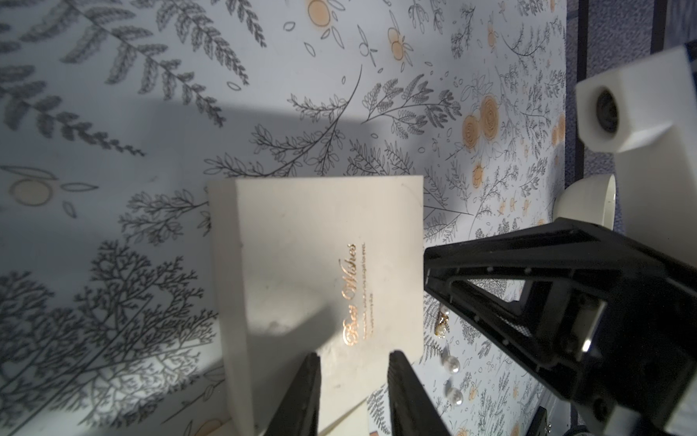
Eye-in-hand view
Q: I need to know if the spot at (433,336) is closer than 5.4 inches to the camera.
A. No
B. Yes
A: A
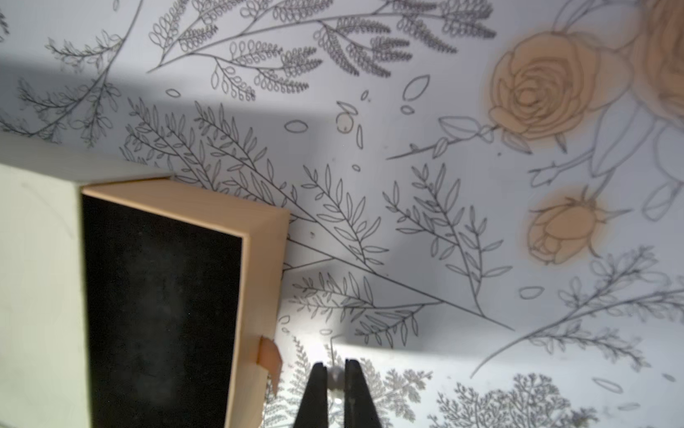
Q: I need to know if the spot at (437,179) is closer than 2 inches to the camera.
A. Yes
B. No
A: B
